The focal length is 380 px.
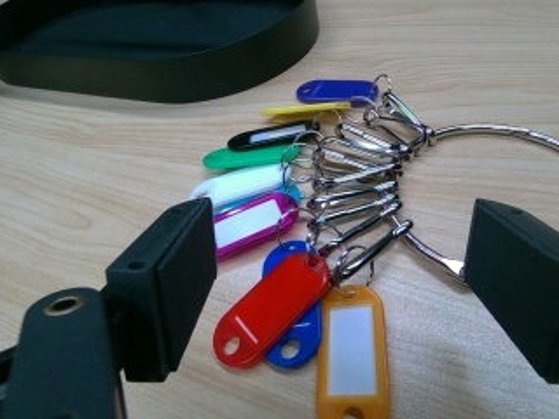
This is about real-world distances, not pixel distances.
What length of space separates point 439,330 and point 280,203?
7.7 centimetres

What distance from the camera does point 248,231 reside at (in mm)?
152

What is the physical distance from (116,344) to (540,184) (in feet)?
0.520

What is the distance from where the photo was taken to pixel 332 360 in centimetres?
11.5

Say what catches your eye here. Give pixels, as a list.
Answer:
- ring [544, 175]

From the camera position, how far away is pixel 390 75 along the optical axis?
0.703ft

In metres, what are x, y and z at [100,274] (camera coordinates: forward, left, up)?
(0.162, 0.073, -0.027)

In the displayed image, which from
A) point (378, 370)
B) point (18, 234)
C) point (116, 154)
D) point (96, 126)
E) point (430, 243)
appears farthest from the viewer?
point (96, 126)

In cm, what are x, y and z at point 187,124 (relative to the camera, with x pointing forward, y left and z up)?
(22.2, 5.2, 4.9)

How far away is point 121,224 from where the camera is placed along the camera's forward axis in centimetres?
17.9

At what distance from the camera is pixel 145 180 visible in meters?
0.197

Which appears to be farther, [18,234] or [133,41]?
[133,41]

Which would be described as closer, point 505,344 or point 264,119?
point 505,344

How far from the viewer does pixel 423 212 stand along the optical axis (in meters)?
0.148

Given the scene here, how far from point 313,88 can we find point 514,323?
0.169 m

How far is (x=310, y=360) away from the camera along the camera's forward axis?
0.120 m

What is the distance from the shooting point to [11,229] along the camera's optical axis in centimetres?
19.4

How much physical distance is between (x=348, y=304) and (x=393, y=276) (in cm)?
2.1
